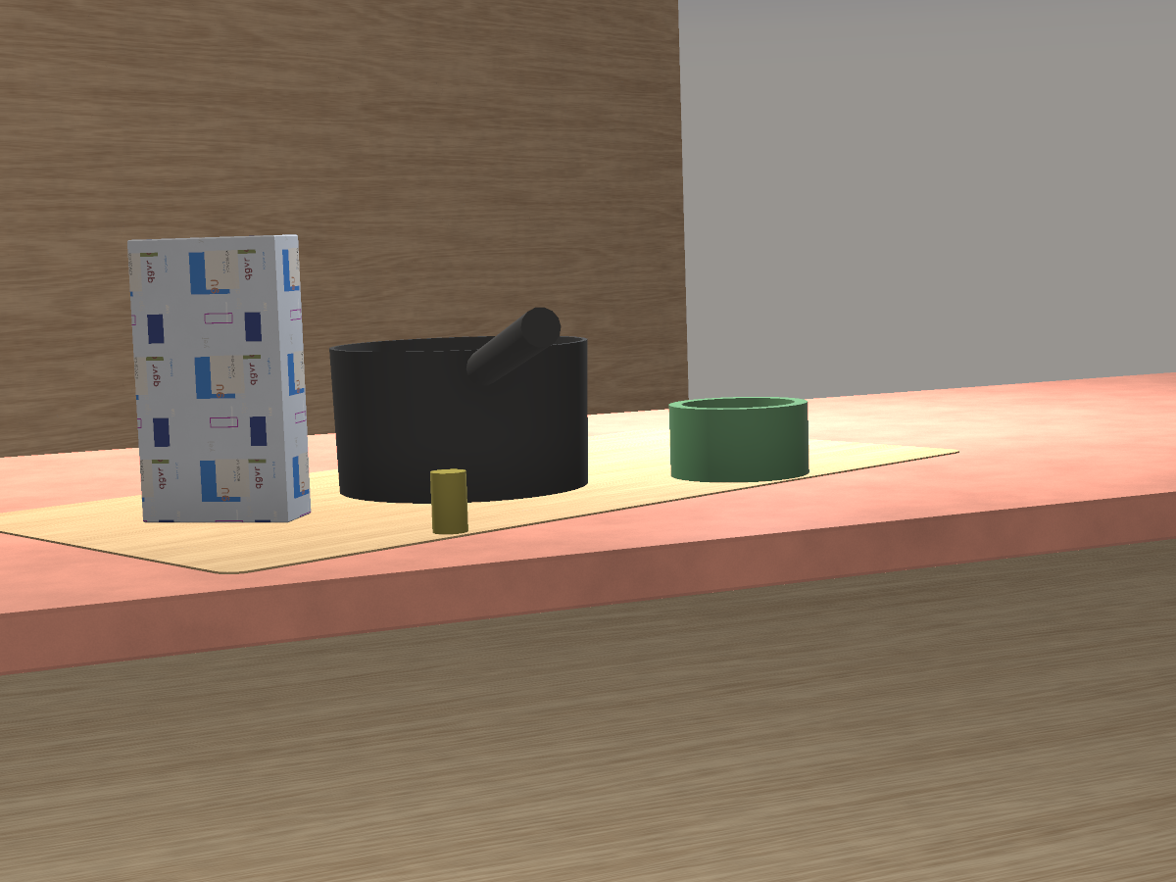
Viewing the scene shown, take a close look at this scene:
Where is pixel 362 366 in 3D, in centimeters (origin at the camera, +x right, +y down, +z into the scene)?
(-14.2, -4.7, 121.2)

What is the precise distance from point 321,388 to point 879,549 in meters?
4.337

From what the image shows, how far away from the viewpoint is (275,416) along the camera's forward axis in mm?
1132

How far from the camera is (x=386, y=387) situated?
1.202 meters

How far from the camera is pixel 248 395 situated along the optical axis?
113.5 centimetres

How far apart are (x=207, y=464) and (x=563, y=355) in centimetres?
23.5

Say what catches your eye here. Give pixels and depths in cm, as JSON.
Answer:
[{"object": "pot", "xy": [464, 414], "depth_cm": 119.4}]

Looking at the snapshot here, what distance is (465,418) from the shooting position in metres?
1.195

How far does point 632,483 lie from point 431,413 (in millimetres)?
153

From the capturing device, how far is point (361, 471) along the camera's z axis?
1226 mm

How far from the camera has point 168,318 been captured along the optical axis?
1140mm

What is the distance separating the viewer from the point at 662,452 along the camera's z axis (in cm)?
144.5

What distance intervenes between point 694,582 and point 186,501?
0.322m

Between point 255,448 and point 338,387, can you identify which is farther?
point 338,387

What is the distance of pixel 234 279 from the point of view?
1.129 metres

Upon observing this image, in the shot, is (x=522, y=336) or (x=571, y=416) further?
(x=571, y=416)

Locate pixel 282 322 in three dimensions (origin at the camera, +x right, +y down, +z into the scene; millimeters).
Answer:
(-179, -69, 1132)

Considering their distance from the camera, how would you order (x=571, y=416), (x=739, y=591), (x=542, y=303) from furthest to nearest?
1. (x=542, y=303)
2. (x=739, y=591)
3. (x=571, y=416)
